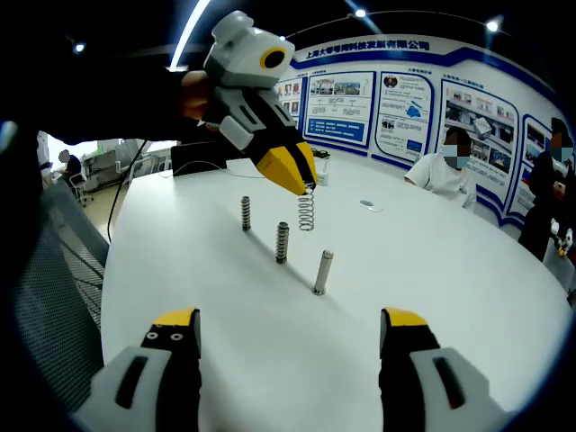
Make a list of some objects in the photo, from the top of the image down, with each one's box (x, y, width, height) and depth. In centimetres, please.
white poster board: [374, 72, 60, 90], 153.4 cm
white poster board: [304, 72, 71, 75], 220.1 cm
white poster board: [274, 78, 28, 50], 280.7 cm
silver metal rod: [312, 250, 22, 45], 20.6 cm

